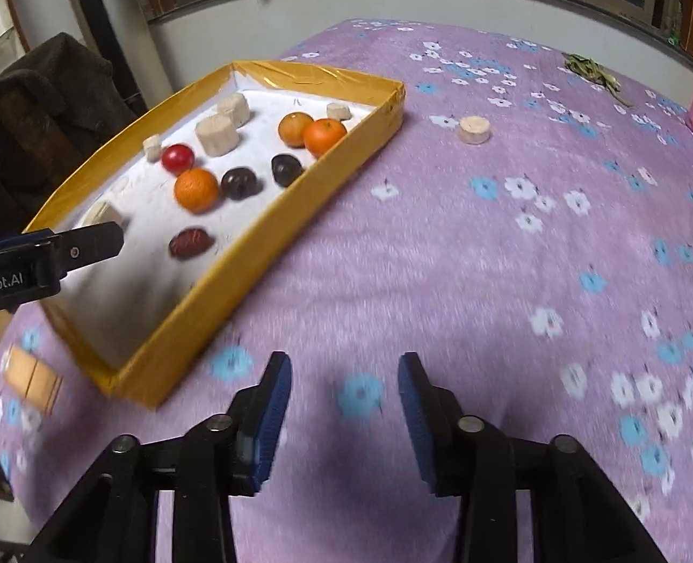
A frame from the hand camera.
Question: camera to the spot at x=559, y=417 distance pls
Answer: Somewhere near 12.9 cm.

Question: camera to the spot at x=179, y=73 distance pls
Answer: Somewhere near 152.7 cm.

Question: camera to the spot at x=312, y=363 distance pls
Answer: Somewhere near 16.2 cm.

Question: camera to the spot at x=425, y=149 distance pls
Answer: Somewhere near 25.3 cm.

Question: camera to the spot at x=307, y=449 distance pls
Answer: Somewhere near 13.8 cm.

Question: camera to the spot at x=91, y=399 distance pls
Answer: Somewhere near 15.6 cm.

